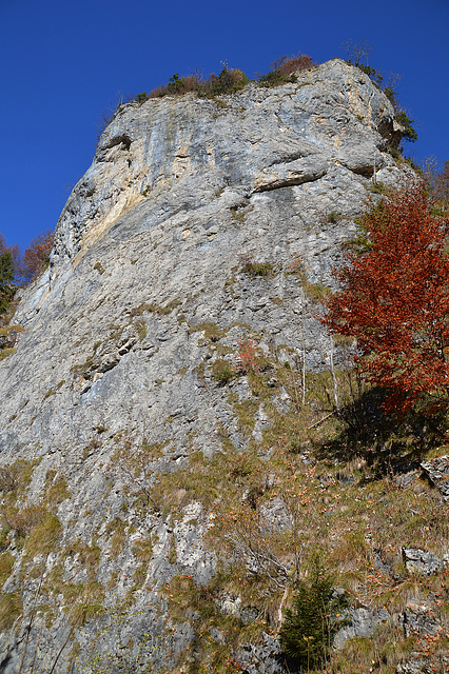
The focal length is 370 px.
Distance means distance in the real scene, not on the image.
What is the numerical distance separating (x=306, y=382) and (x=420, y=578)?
823cm

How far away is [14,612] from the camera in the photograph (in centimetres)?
1023

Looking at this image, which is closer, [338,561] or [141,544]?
[338,561]

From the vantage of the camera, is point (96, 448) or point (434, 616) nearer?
point (434, 616)

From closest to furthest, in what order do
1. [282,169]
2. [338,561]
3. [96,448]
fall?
[338,561] < [96,448] < [282,169]

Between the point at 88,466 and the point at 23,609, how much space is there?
462 cm

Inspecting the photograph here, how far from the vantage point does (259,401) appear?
44.0 ft

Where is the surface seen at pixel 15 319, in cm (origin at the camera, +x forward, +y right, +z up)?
(3127, -1787, 149)

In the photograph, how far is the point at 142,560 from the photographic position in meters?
9.80

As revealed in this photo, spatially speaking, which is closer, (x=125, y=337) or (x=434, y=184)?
(x=125, y=337)

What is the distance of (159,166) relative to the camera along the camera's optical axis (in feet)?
92.8

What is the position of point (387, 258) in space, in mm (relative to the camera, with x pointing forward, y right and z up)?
(11625, 5172, 2494)

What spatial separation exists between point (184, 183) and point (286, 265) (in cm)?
1173

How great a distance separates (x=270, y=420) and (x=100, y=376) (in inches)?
344

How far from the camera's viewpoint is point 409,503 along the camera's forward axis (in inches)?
311

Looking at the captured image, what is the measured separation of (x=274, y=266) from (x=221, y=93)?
21.1 metres

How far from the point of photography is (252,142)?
26.9 metres

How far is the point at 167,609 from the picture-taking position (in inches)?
332

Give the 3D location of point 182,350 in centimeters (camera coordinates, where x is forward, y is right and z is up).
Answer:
(1673, -190, -60)

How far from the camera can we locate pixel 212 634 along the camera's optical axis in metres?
7.62

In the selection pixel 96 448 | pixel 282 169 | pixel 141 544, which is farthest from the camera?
pixel 282 169

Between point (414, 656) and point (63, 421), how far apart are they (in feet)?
49.3

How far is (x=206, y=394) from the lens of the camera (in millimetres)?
14461
